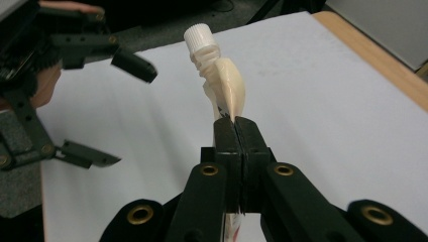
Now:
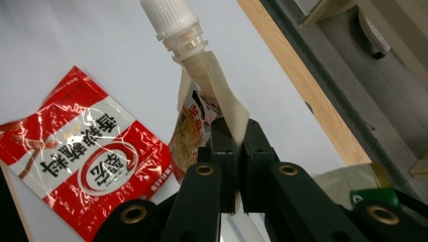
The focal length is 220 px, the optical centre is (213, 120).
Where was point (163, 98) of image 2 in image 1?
out of view
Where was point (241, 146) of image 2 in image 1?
on the gripper
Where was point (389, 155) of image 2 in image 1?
out of view
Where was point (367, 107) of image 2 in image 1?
out of view
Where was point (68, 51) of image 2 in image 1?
hidden
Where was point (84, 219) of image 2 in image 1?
out of view
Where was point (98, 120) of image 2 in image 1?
out of view
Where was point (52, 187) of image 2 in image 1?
out of view
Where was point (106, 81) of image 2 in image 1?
out of view
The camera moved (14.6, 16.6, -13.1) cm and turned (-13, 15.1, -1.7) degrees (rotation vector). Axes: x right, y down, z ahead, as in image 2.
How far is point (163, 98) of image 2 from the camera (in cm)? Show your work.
In image 1: out of view, so can't triangulate
Depth by eye ≈ 37.7 cm
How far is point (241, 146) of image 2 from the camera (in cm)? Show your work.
In image 1: it moves with the camera, so can't triangulate
Depth by eye ≈ 8.8 cm
